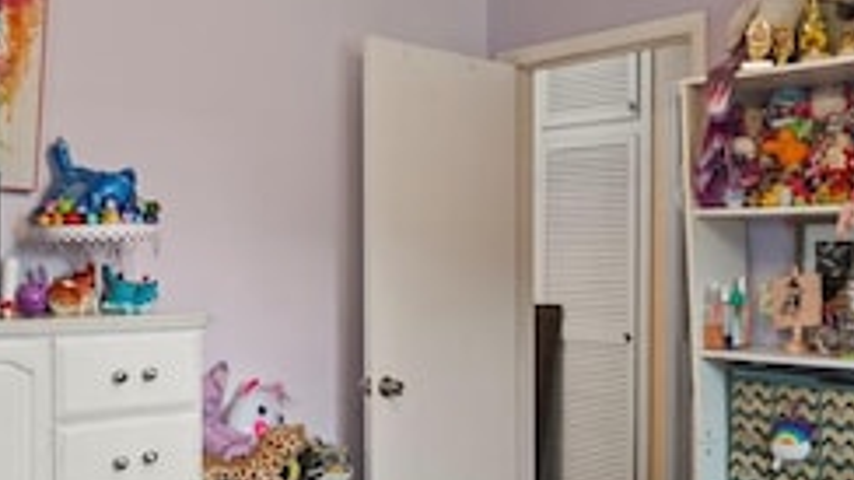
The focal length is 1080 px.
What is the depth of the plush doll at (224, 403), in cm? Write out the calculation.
Edge pixels: (226, 361), (226, 458)
True size ≈ 30.4 cm
Apparent size = 458 - 361 = 97 px
Distance from the camera = focal length · true size / apparent size = 1080 · 30.4 / 97 = 338.5 cm
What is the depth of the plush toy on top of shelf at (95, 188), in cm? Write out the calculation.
Edge pixels: (31, 210), (160, 210)
True size ≈ 36.8 cm
Apparent size = 160 - 31 = 129 px
Distance from the camera = focal length · true size / apparent size = 1080 · 36.8 / 129 = 308.1 cm
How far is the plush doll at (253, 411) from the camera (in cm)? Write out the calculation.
Edge pixels: (222, 410), (290, 410)
True size ≈ 22.0 cm
Apparent size = 290 - 222 = 68 px
Distance from the camera = focal length · true size / apparent size = 1080 · 22.0 / 68 = 349.4 cm
